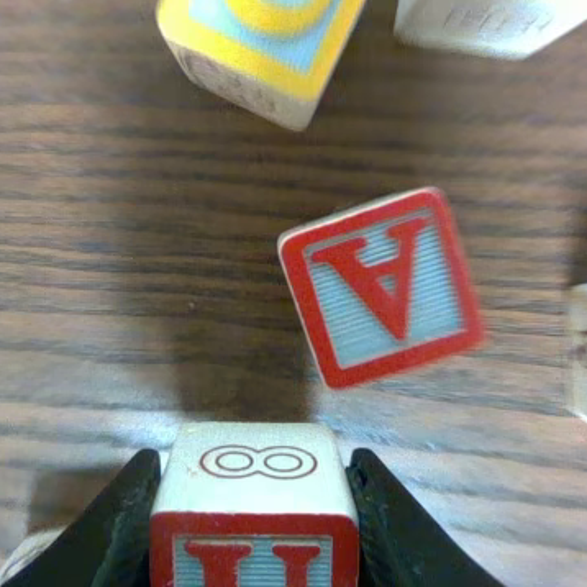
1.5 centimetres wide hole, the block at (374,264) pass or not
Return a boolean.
false

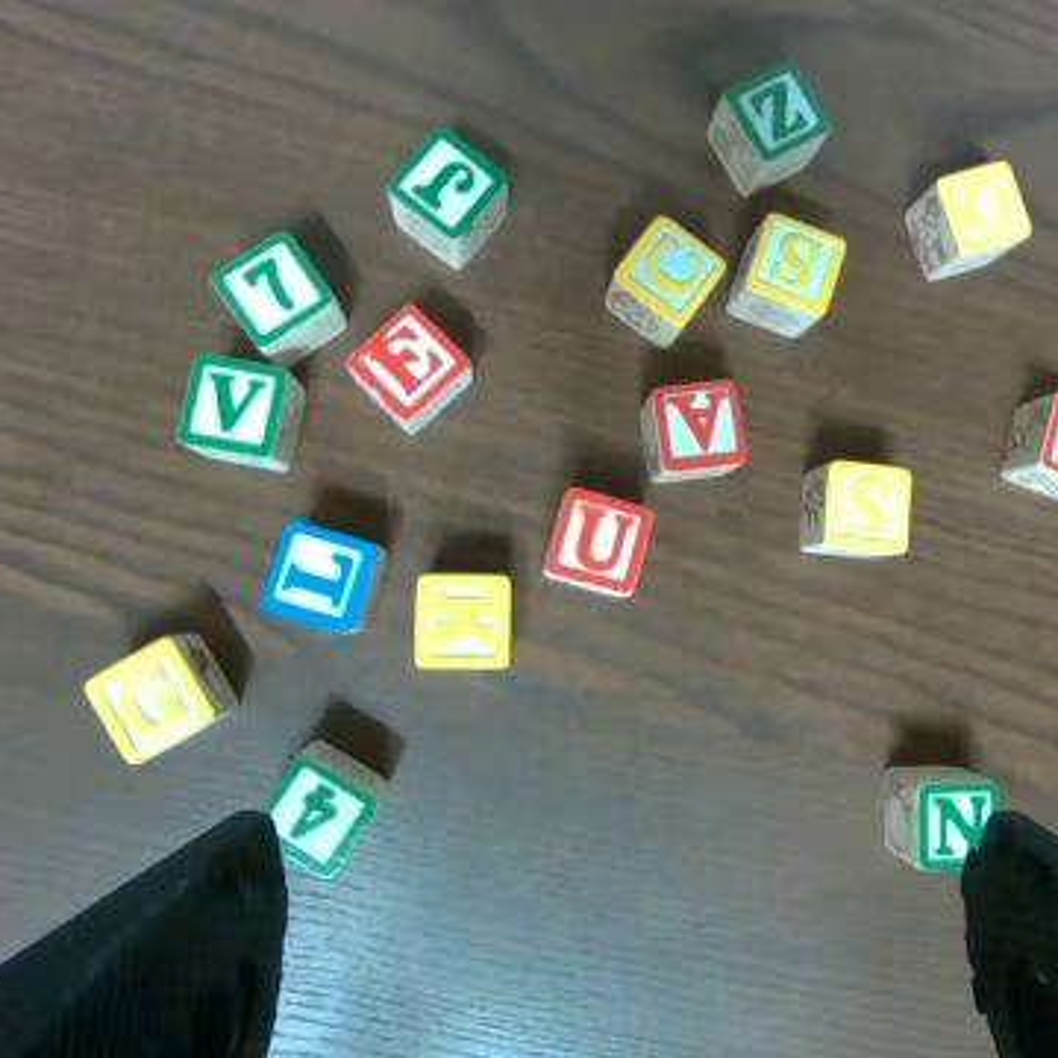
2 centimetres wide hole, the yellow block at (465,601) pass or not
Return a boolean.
false

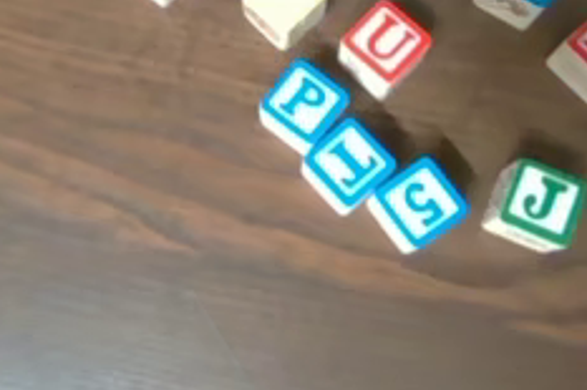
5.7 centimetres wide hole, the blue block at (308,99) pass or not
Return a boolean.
true

